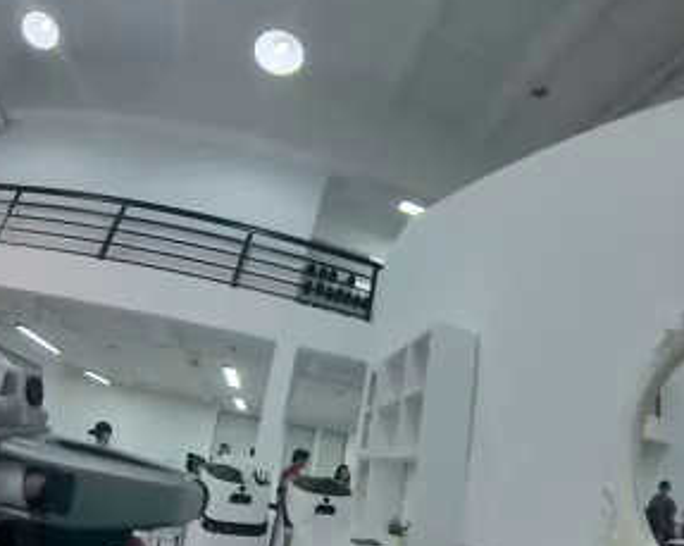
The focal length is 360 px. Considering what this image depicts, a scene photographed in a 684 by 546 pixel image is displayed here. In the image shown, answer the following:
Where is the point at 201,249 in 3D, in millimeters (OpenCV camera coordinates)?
(-1499, -304, 3956)

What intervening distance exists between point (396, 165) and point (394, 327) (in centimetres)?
282.5

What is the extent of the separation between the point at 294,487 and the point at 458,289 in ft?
5.890

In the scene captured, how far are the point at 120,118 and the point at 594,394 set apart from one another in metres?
5.914

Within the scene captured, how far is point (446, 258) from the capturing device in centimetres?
242.0

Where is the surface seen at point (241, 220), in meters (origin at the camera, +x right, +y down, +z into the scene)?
(-1.197, -0.658, 4.533)

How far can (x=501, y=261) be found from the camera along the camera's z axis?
5.644ft

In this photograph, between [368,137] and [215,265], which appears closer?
[215,265]

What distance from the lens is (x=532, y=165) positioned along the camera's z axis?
1.738 m

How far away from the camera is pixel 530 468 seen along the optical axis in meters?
0.985

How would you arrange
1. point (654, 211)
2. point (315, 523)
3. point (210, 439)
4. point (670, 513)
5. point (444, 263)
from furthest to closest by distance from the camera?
point (210, 439)
point (444, 263)
point (315, 523)
point (654, 211)
point (670, 513)

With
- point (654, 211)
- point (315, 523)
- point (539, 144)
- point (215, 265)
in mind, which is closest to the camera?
point (654, 211)

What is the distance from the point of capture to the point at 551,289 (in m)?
1.267

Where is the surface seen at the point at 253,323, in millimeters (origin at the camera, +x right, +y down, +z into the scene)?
(-870, 461, 3540)

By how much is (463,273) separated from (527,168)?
26.71 inches

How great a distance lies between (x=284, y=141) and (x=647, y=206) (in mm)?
4602

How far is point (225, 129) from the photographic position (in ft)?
16.128

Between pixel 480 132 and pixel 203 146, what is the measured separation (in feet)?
11.715

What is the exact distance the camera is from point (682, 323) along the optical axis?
641 millimetres

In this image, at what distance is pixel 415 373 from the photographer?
1.673 m

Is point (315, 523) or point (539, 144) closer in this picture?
point (315, 523)

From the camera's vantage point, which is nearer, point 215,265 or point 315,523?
point 315,523

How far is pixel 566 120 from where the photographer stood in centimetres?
423.3
